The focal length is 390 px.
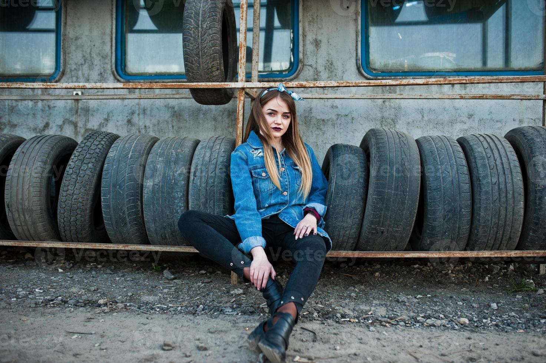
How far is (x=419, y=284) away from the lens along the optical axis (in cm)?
273

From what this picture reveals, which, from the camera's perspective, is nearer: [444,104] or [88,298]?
[88,298]

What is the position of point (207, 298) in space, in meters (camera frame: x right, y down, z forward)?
(-0.42, 0.75, 2.46)

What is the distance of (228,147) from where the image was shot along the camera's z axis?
269cm

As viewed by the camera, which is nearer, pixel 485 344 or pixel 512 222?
pixel 485 344

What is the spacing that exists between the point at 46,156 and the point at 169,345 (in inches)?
72.2

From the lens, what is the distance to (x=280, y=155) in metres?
2.41

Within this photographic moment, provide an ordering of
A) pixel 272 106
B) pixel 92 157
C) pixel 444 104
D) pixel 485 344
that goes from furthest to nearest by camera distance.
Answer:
pixel 444 104, pixel 92 157, pixel 272 106, pixel 485 344

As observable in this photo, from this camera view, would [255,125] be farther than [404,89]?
No

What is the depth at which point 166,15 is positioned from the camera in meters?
4.06

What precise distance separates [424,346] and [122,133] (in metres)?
3.43

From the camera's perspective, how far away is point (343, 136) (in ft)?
12.6

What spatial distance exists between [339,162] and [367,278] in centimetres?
94

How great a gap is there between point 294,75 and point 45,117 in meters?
2.67

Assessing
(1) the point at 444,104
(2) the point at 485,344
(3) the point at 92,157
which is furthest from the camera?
(1) the point at 444,104

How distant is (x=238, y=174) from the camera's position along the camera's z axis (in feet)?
7.43

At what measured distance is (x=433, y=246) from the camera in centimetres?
245

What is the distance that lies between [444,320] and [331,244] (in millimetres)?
755

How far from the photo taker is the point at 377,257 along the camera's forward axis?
2.47m

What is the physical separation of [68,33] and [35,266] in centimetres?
247

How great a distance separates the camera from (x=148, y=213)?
2574mm

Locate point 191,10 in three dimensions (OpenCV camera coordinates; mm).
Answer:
(-613, -1283, 2895)

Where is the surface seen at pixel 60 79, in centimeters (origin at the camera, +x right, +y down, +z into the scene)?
(-225, -109, 409)
